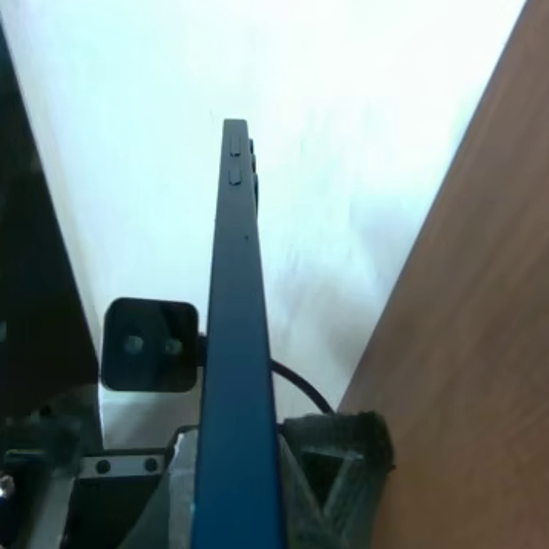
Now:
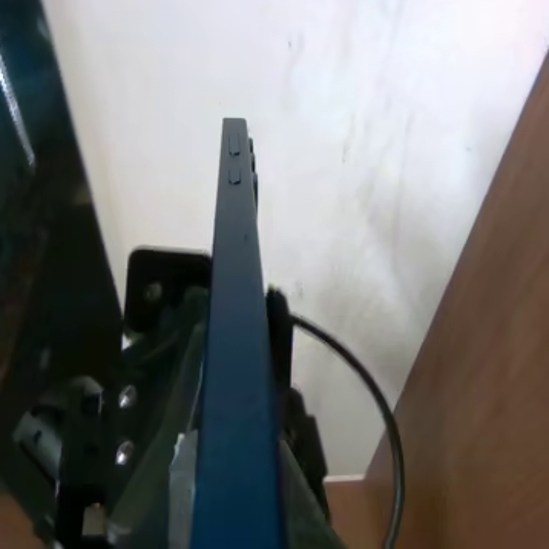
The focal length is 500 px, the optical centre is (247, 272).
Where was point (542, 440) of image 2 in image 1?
[475, 428]
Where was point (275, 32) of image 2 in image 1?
[235, 18]
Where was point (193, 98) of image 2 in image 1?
[152, 80]
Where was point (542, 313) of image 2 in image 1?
[483, 309]
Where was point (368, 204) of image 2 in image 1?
[326, 193]
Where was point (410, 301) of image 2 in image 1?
[365, 287]
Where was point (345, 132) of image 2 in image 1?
[305, 122]
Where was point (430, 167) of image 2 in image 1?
[387, 160]
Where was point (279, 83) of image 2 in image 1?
[240, 70]
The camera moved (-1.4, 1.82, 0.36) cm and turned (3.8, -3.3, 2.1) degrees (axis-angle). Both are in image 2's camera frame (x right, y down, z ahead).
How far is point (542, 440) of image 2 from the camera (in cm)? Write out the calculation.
In image 1: (475, 428)
Lens distortion: small
Corrected for the turn = (475, 428) rotated by (-3.8, 3.3, -2.1) degrees = (523, 461)
Disparity in y = 461 - 440 = 21 px
Pixels from centre = 461 - 272 = 189 px
Depth = (focal length × move down - pixels from centre × move ahead) / disparity = (500 × 1.82 - 189 × 0.36) / 21 = (910 - 68.04) / 21 = 841.96 / 21 = 40.1 cm
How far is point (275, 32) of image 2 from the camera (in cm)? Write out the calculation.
In image 1: (235, 18)
Lens distortion: small
Corrected for the turn = (235, 18) rotated by (-3.8, 3.3, -2.1) degrees = (255, 59)
Disparity in y = 59 - 32 = 27 px
Pixels from centre = 59 - 272 = -213 px
Depth = (focal length × move down - pixels from centre × move ahead) / disparity = (500 × 1.82 - (-213) × 0.36) / 27 = (910 - (-76.68)) / 27 = 986.68 / 27 = 36.5 cm
